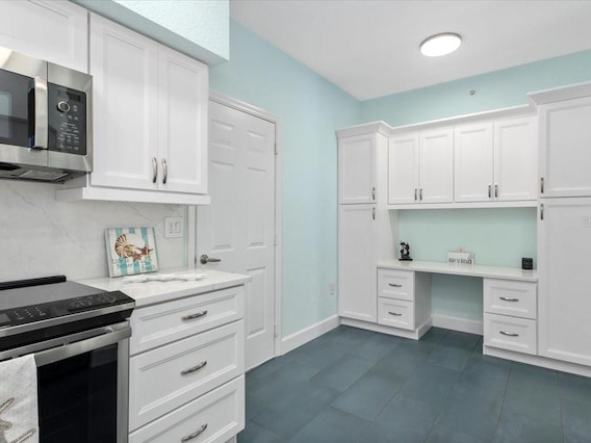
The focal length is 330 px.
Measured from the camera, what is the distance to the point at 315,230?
11.6 ft

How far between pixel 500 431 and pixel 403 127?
2891 mm

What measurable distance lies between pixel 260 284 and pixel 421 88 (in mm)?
2996

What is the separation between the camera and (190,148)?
1.93m

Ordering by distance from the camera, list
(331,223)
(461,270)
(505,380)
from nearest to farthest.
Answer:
(505,380) < (461,270) < (331,223)

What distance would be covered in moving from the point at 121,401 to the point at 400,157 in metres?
3.44

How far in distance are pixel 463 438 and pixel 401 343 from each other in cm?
145

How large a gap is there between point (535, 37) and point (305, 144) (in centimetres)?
220

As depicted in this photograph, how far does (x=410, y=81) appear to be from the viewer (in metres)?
3.78

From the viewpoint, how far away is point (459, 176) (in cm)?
342

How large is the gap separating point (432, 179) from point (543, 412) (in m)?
2.24

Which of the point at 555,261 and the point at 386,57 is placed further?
the point at 386,57

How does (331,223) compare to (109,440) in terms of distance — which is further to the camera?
(331,223)

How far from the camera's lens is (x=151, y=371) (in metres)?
1.42

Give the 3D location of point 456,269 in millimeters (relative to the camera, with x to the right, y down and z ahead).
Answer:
(1585, 476, 3243)

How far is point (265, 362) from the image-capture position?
288 centimetres

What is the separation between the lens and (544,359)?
278 centimetres

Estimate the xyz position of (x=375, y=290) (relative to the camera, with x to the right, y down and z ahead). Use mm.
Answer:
(872, 754, 3611)

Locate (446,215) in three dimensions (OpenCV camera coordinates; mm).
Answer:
(1741, -66, 3783)

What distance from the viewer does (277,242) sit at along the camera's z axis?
3027 millimetres

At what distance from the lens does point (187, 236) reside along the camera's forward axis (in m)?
2.31

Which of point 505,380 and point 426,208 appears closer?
point 505,380

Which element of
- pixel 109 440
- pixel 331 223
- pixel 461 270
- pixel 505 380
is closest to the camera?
pixel 109 440
